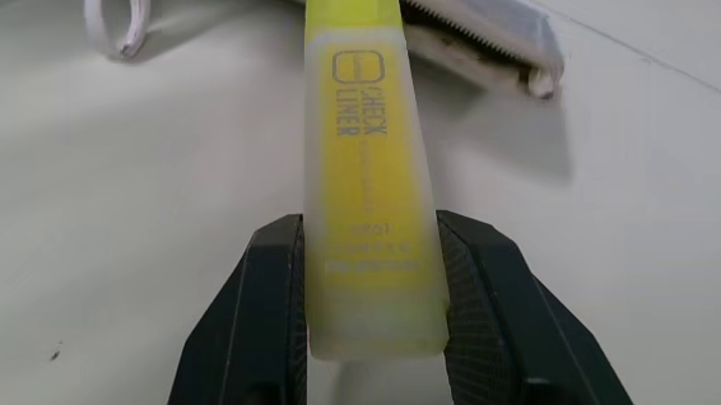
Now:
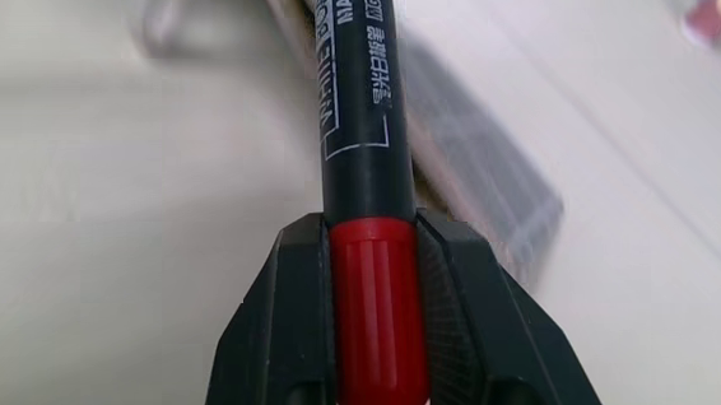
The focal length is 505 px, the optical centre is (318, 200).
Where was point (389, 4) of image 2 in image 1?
moved
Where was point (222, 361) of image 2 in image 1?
on the gripper
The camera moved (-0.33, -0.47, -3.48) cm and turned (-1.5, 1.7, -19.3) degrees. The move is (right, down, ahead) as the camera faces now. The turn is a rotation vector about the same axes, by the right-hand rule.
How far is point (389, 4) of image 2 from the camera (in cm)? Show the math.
Match in image 1: it moved, so can't triangulate
Depth ≈ 10.9 cm
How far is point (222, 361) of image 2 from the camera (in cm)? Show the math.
Match in image 1: it moves with the camera, so can't triangulate
Depth ≈ 6.3 cm
